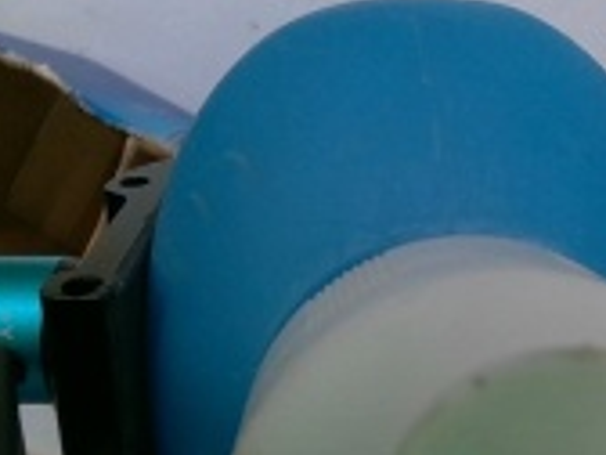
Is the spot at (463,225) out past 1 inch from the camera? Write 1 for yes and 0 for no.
1
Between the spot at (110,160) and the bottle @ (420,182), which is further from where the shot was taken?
Looks like the spot at (110,160).
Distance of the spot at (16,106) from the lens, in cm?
Roughly 40.3 centimetres from the viewpoint.
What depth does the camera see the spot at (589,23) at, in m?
I'd estimate 0.404 metres.
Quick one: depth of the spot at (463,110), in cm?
I'd estimate 8.5 centimetres.
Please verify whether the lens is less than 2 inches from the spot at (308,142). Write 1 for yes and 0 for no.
0
